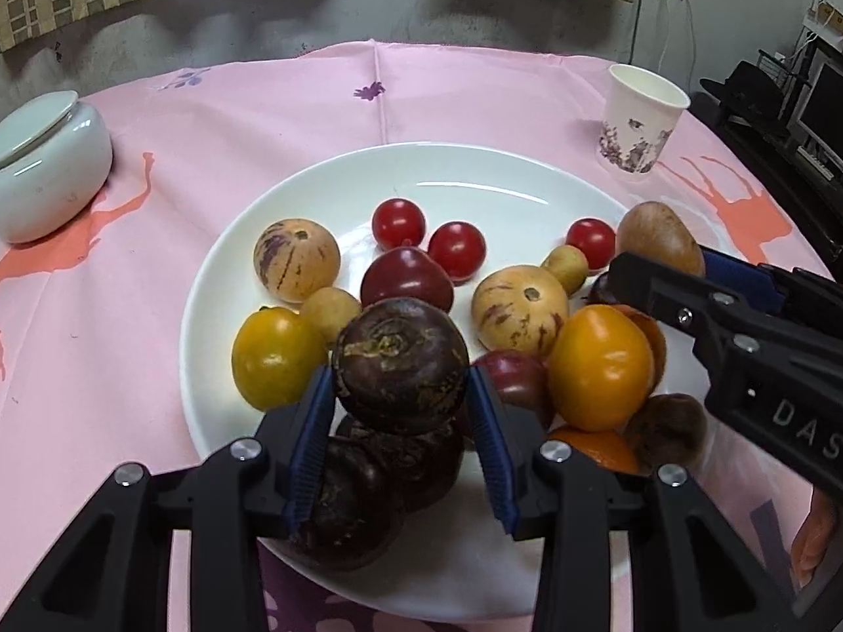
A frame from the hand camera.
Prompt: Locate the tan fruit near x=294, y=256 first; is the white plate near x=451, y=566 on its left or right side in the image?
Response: right

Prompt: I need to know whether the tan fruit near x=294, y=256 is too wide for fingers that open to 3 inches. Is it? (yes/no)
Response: no

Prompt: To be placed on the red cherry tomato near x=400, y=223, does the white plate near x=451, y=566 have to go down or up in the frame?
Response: up

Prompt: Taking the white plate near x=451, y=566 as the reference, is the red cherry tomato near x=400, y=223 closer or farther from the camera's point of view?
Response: farther

